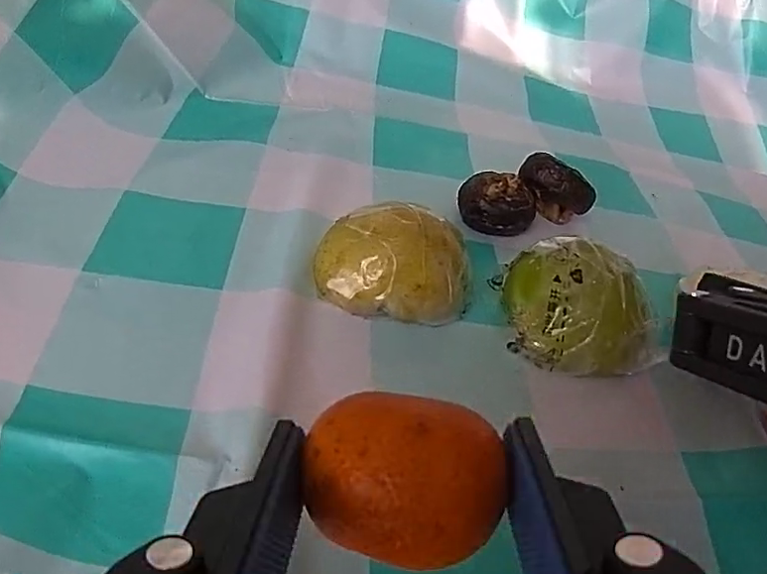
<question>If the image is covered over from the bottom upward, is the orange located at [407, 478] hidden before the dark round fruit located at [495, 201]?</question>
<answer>Yes.</answer>
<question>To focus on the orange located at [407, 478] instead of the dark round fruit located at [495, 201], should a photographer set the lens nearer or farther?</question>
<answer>Nearer.</answer>
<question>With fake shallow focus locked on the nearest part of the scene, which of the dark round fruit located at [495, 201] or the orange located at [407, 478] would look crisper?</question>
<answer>The orange.</answer>
